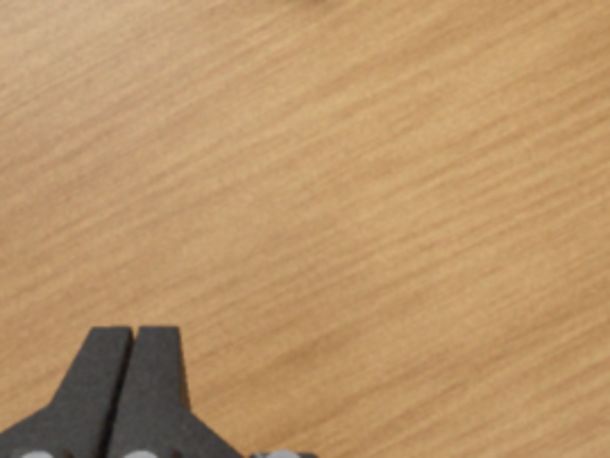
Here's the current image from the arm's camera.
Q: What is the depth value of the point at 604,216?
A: 11.4 cm
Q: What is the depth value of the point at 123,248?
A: 12.5 cm
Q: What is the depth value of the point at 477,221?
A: 11.7 cm
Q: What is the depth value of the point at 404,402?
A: 11.4 cm
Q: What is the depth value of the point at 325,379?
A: 11.6 cm
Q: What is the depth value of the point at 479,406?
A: 11.2 cm
